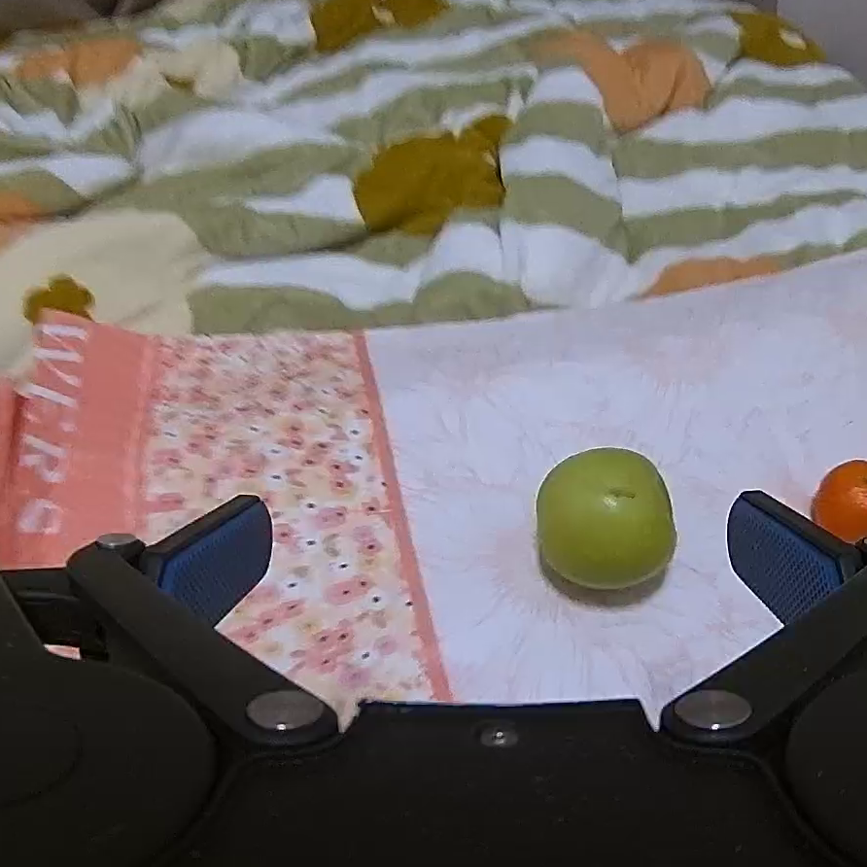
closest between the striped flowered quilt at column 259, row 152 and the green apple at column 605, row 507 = the green apple
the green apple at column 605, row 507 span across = 4.7 cm
